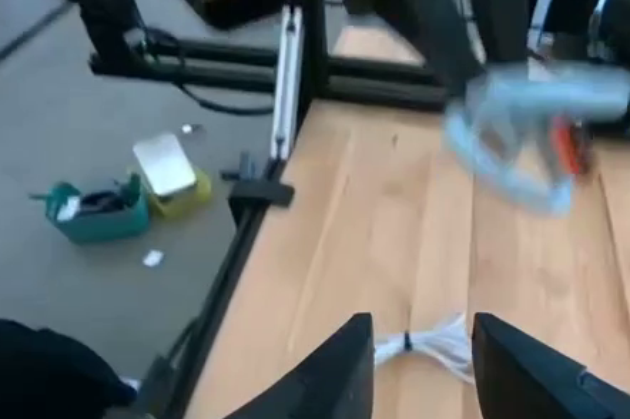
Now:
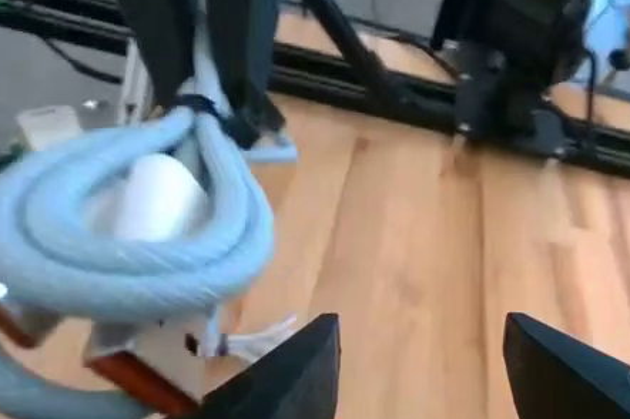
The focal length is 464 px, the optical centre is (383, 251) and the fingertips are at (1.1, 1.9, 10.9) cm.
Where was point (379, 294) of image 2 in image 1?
[525, 290]
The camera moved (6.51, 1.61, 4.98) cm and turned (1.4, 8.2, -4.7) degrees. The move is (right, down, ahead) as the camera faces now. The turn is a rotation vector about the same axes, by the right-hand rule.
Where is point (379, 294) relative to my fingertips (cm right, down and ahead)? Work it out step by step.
Match in image 1: (525, 290)
Lens distortion: small
Corrected for the turn = (525, 290) rotated by (-1.4, -8.2, 4.7) degrees = (451, 309)
Parallax in x = 451 - 379 = 72 px
Pixels from centre = 451 - 383 = 68 px
Depth = (focal length * move right - pixels from centre * move ahead) / parallax = (464 * 6.51 - 68 * 4.98) / 72 = (3020.64 - 338.64) / 72 = 2682 / 72 = 37.2 cm
Right of the camera = (x - centre x) * depth / focal length = (379 - 383) * 37.2 / 464 = -0.3 cm
Down from the camera = (y - centre y) * depth / focal length = (294 - 251) * 37.2 / 464 = 3.4 cm
Offset = (right, down, depth) - fingertips = (-0.3, 3.4, 37.2) - (1.1, 1.9, 10.9) = (-1.4, 1.5, 26.3) cm
Between the fingers? no
